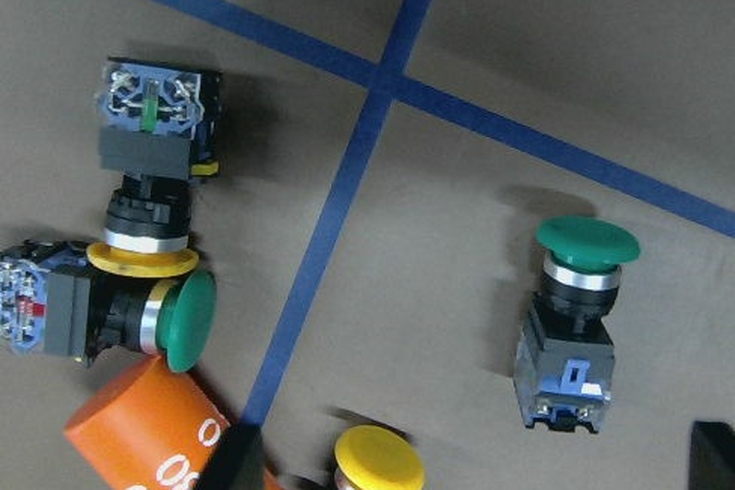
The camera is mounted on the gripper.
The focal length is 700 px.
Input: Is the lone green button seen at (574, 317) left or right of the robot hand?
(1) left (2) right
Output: 2
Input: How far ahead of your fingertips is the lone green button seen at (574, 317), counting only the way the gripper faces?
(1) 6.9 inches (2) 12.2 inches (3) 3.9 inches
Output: 3
